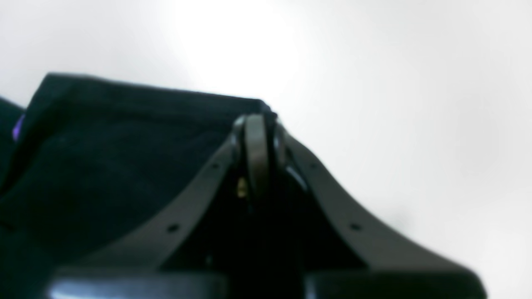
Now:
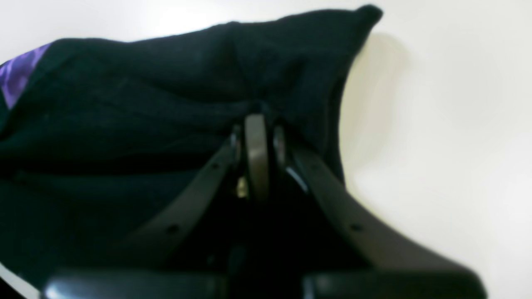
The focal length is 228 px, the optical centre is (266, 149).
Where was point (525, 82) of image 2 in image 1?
out of view
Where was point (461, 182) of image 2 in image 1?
out of view
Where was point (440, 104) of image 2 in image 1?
out of view
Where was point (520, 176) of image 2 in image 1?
out of view
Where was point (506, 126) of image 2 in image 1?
out of view
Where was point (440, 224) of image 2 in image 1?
out of view
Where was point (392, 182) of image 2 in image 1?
out of view
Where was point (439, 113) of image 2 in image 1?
out of view
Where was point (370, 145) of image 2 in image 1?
out of view
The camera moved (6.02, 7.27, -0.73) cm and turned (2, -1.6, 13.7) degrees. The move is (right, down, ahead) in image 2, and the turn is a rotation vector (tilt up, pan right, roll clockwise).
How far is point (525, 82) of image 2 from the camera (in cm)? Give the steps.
Match in image 1: out of view, so can't triangulate
Depth: about 10.5 cm
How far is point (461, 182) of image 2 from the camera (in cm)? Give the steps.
Match in image 1: out of view, so can't triangulate
Depth: about 10.9 cm
